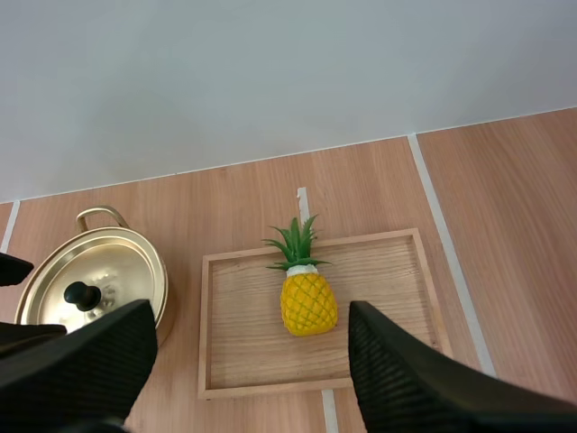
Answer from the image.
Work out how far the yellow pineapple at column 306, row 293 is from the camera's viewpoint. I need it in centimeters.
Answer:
34.7 centimeters
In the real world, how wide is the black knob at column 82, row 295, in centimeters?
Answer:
3.4 centimeters
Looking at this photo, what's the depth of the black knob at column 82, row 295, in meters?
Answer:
0.348 meters
